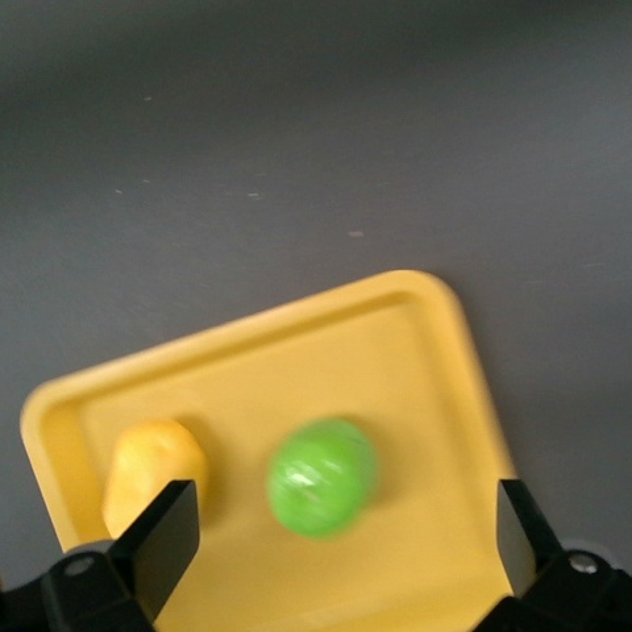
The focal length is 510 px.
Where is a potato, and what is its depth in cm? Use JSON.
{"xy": [156, 477], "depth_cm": 33.9}
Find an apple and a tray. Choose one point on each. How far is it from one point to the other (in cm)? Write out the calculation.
Apple: at (323, 477), depth ≈ 31.9 cm
Tray: at (250, 329), depth ≈ 35.4 cm
Offset across the image ≈ 10.6 cm
Depth offset = 35.4 - 31.9 = 3.5 cm
Straight-line distance = sqrt(offset across the image^2 + depth offset^2) = sqrt(10.6^2 + 3.5^2) = 11.2 cm
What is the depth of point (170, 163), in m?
0.380
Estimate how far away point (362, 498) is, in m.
0.335
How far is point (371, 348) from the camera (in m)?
0.377
